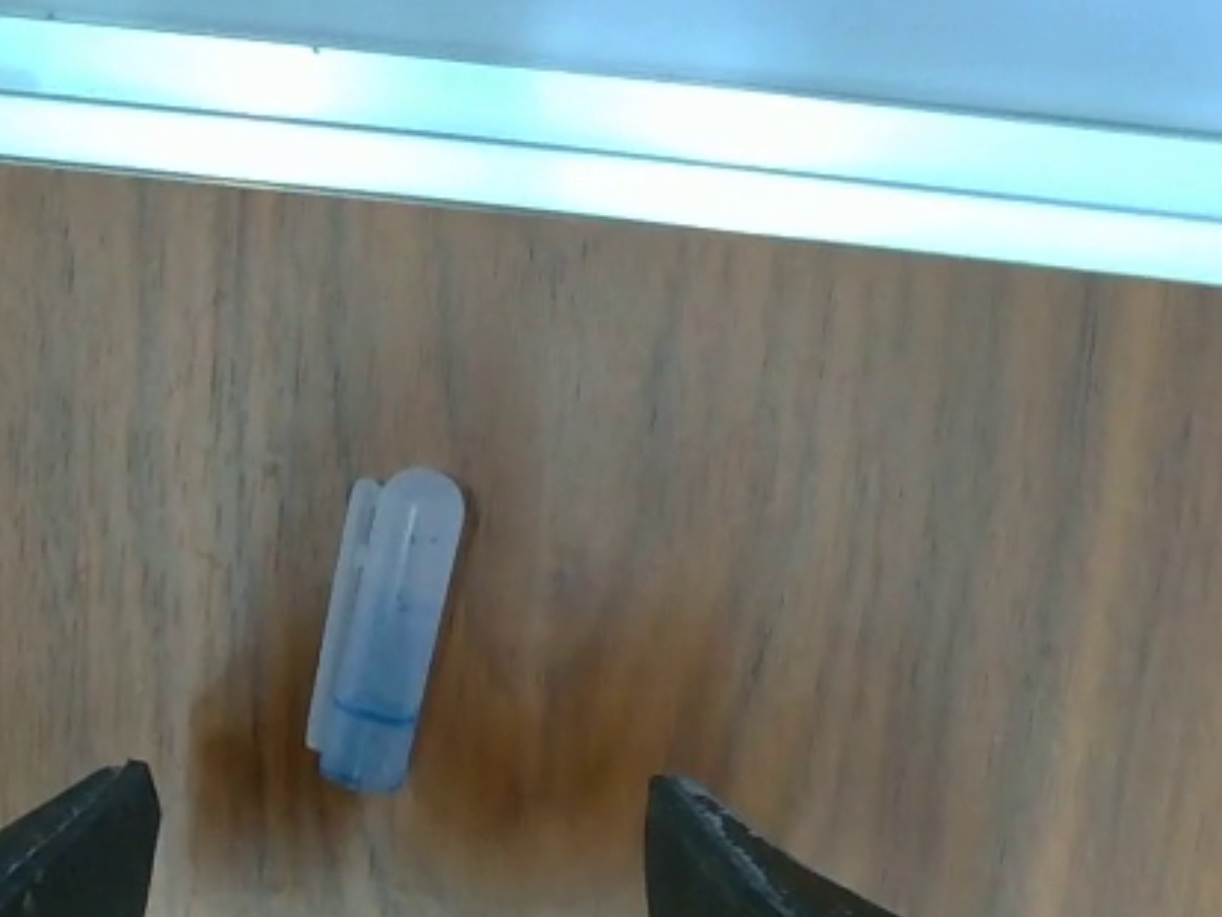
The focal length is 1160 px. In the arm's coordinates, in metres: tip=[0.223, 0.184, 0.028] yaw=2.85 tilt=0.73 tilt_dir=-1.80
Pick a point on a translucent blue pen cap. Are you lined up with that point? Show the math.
Translucent blue pen cap: pixel (400, 539)
Spot straight below the gripper: (399, 796)
Error right in the picture ≈ 0.000 m
Error up in the picture ≈ 0.034 m
Picture right, in the arm's axes = (cos(yaw), sin(yaw)) = (cos(2.85), sin(2.85)) = (-0.958, 0.287)
Picture up, in the arm's axes = (-sin(yaw), cos(yaw)) = (-0.287, -0.958)
Move = error right · picture right + error up · picture up = 0.000 · (-0.958, 0.287) + 0.034 · (-0.287, -0.958) = (-0.010, -0.033) m
Target = tip + move = (0.223, 0.184) + (-0.010, -0.033) = (0.213, 0.151) m
Distance to move = √((-0.010)² + (-0.033)²) = 0.034 m
Lined up (within 0.02 m)? 0.034 ≥ 0.02, so no
